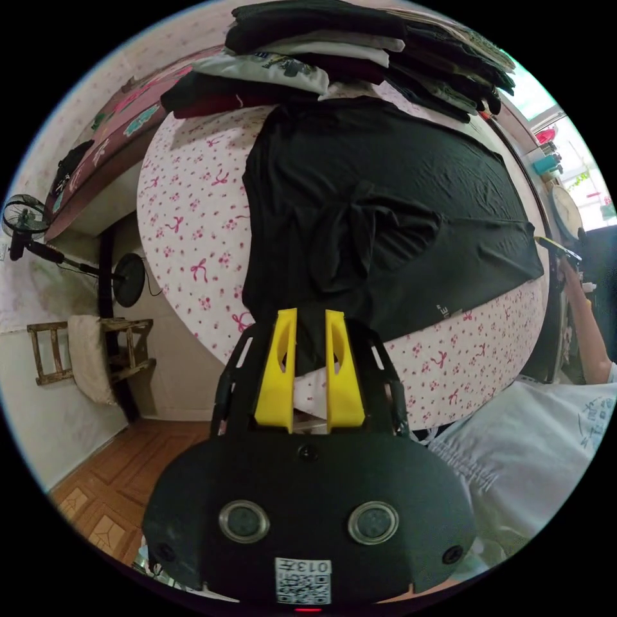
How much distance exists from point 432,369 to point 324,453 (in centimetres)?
24.9

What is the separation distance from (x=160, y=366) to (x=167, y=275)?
1139 mm

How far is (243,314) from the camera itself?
203 millimetres

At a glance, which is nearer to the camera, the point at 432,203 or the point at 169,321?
the point at 432,203

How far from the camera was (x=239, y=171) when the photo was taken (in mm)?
198

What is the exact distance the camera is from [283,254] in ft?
0.659

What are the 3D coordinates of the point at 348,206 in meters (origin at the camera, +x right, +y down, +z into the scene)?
(0.047, -0.133, 0.205)

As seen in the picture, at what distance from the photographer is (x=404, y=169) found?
212 mm

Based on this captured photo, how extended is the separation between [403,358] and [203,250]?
29.5cm

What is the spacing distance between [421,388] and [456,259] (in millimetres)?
202

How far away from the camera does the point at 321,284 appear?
0.204m

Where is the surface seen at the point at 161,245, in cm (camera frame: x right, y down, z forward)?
(-21.1, -9.4, 19.2)

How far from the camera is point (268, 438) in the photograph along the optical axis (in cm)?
4.9

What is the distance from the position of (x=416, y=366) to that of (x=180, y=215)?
39.1 cm

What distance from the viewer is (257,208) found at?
19.9 cm

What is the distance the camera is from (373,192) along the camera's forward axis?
0.209 m

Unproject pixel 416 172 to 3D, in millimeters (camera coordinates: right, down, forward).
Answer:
(172, -228, 214)

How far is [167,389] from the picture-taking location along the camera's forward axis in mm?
916

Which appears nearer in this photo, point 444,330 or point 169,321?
point 444,330

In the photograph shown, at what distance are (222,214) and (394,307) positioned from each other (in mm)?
251
